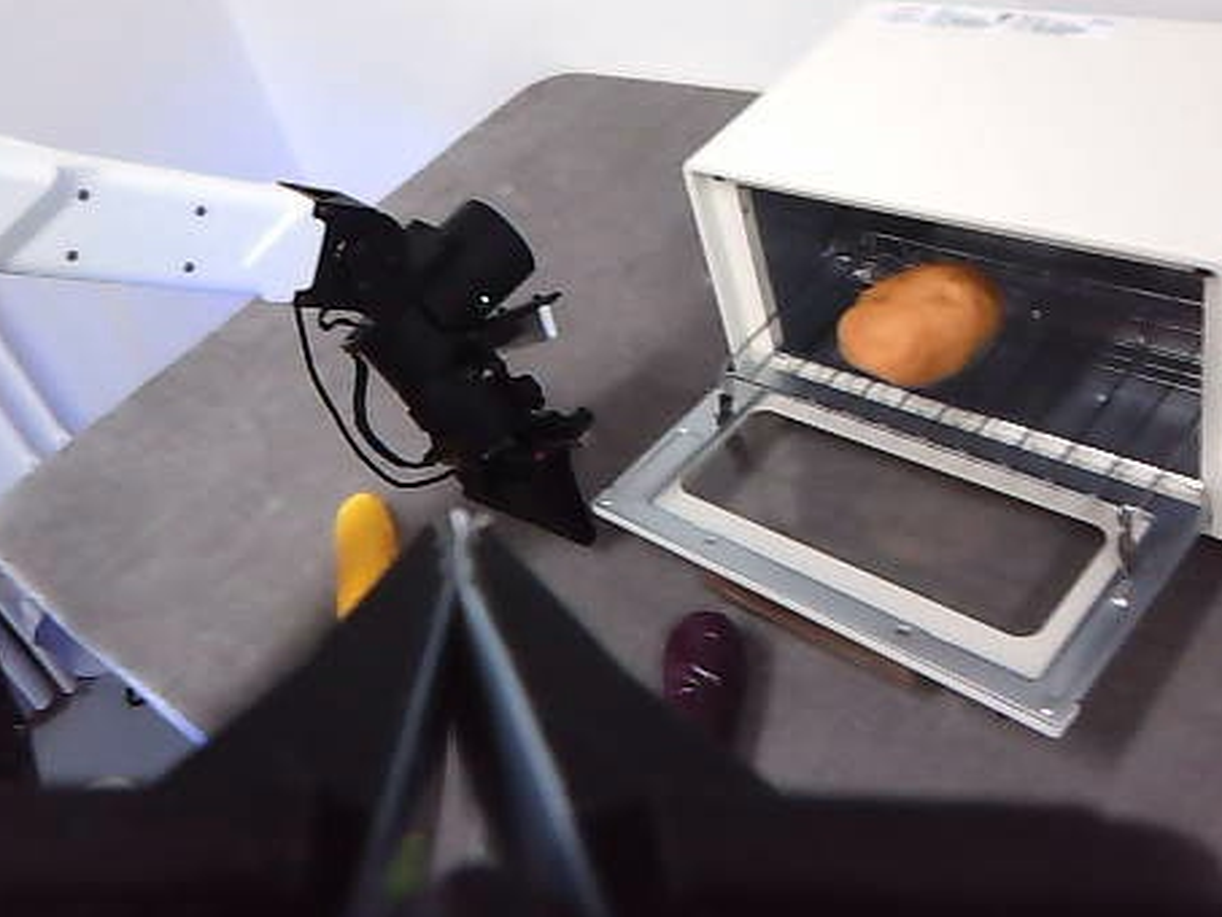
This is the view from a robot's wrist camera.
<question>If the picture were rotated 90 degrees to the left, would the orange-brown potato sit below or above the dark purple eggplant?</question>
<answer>above</answer>
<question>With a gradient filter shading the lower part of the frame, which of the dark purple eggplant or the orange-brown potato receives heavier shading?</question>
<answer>the dark purple eggplant</answer>
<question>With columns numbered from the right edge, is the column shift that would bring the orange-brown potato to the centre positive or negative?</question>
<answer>positive</answer>
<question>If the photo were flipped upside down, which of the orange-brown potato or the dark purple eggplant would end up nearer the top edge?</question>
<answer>the dark purple eggplant</answer>
